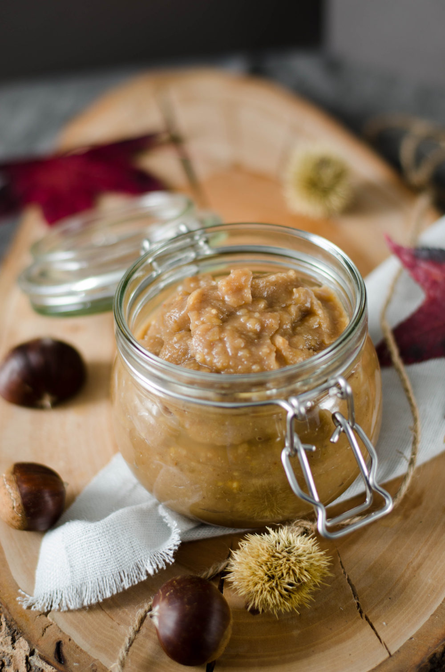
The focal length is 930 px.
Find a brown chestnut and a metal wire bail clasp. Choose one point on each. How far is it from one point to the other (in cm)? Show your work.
Brown chestnut: at (192, 619), depth ≈ 30.1 cm
Metal wire bail clasp: at (351, 435), depth ≈ 30.1 cm
Offset across the image ≈ 7.9 cm
Depth offset = 30.1 - 30.1 = 0.0 cm
Total distance = √(offset across the image² + depth offset²) = √(7.9² + 0.0²) = 7.9 cm
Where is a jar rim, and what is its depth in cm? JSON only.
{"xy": [250, 377], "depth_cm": 29.5}
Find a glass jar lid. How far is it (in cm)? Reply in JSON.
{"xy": [103, 252], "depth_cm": 46.8}
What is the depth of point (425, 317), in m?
0.406
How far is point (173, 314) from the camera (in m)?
0.340
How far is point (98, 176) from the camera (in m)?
0.573
